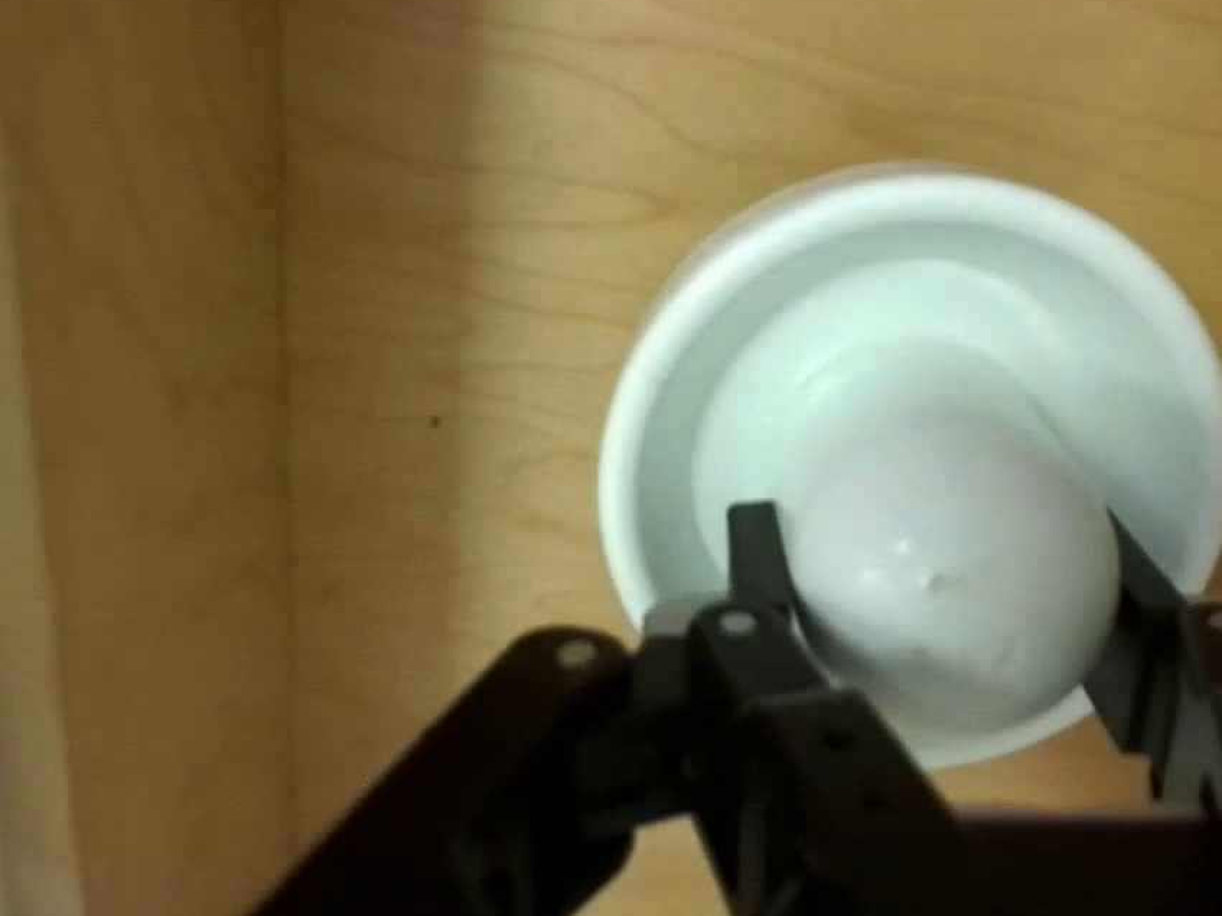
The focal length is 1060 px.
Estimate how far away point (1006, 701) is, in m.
0.14
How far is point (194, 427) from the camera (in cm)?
19.6
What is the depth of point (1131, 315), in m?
0.16
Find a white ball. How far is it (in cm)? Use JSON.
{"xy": [948, 533], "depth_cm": 13.5}
